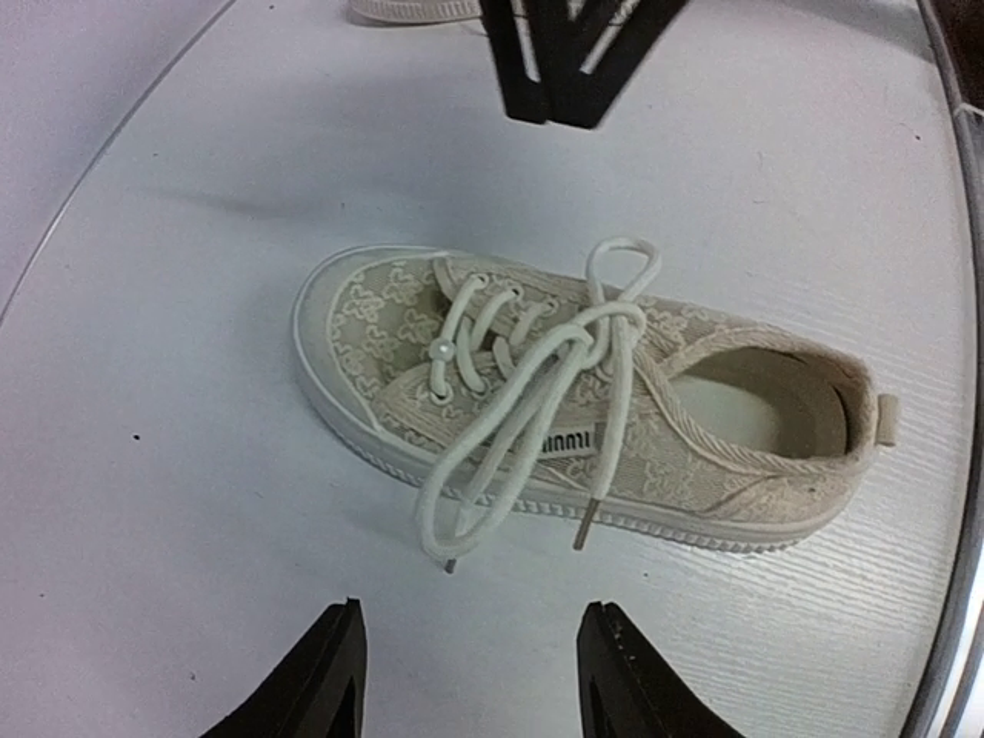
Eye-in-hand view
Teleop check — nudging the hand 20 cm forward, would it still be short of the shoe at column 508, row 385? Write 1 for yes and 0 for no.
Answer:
0
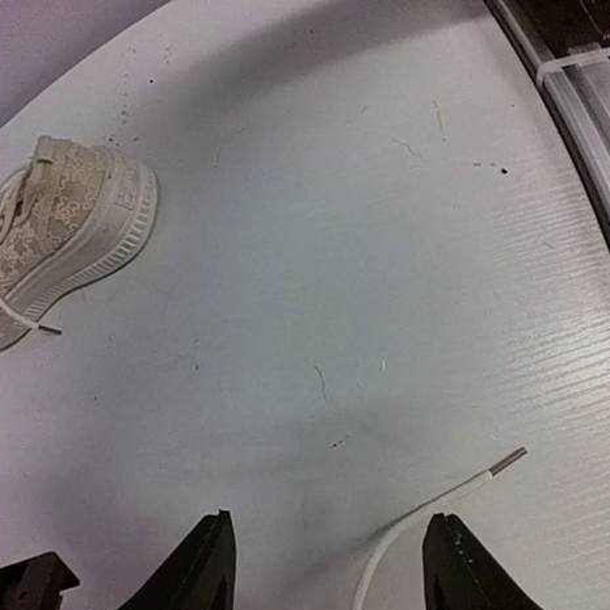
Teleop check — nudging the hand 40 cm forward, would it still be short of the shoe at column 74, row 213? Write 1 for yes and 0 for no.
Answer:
0
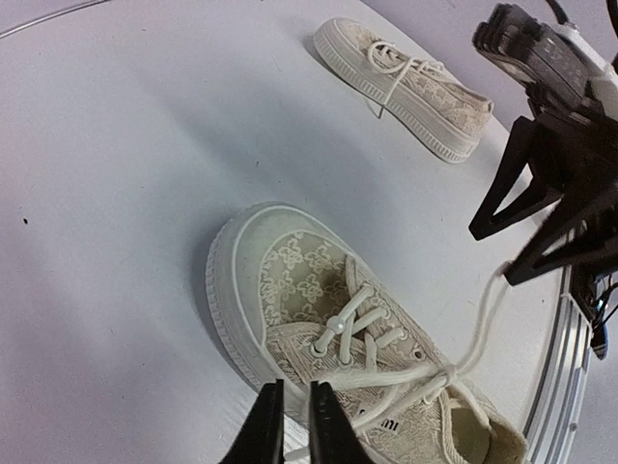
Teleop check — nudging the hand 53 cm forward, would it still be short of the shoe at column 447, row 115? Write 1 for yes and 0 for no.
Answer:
0
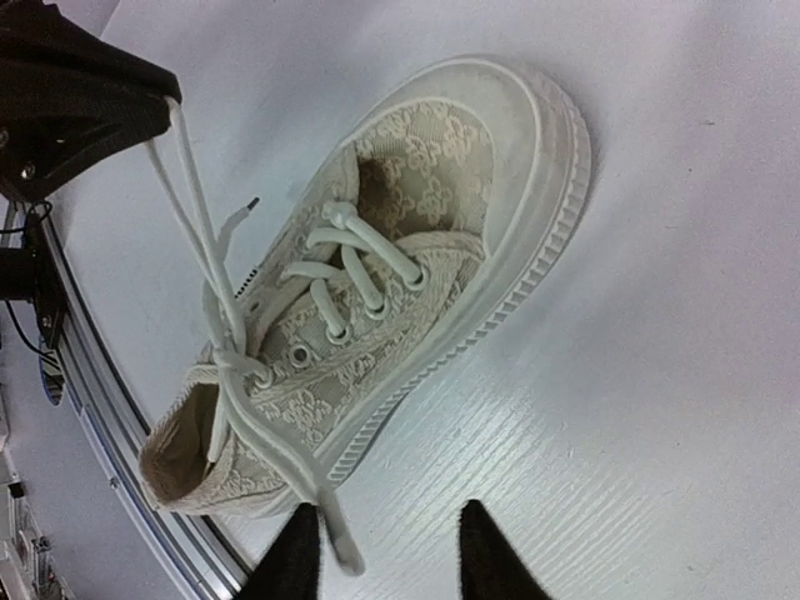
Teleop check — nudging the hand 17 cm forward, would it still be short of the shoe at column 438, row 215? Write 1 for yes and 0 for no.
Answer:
0
